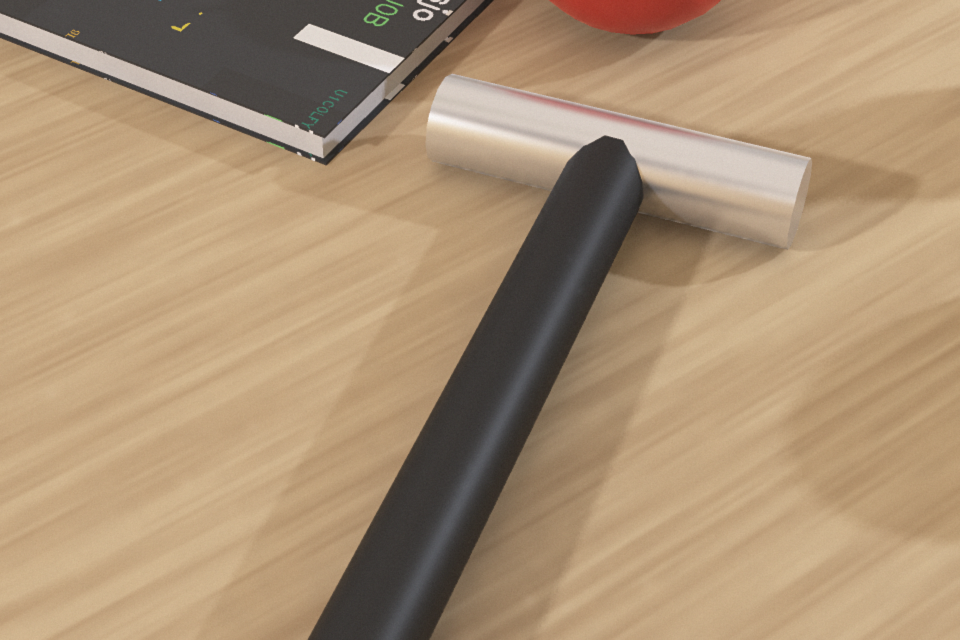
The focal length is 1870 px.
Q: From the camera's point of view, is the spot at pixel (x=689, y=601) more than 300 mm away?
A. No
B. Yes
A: B
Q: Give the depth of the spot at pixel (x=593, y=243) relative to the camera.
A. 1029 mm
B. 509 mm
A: B
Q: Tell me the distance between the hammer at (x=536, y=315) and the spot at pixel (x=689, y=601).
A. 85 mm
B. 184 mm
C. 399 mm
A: A
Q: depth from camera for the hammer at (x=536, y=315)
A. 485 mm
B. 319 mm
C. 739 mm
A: A
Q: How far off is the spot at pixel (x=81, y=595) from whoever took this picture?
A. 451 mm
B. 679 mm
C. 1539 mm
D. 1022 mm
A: A
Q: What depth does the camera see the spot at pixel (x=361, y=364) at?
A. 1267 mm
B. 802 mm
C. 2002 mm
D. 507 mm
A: D
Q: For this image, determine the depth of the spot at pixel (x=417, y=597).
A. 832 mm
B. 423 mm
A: B
